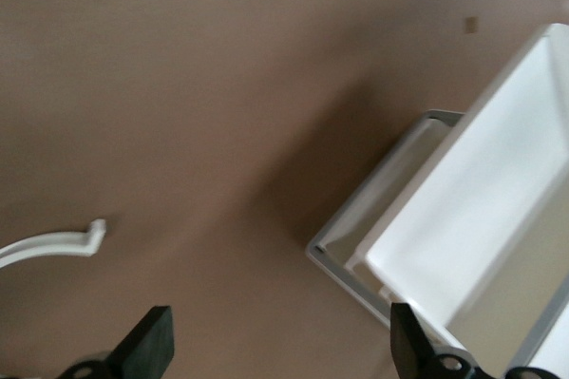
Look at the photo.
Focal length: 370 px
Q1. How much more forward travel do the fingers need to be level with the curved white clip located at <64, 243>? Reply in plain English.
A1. Projected onto the approach axis, the distance from the fingertips to the curved white clip located at <64, 243> comes to 16.4 centimeters.

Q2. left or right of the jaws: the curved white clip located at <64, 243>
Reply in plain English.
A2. In the photo, the curved white clip located at <64, 243> is found to the left of the gripper.

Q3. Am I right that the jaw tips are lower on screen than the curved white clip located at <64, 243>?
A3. Yes.

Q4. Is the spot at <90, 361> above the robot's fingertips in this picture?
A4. No.

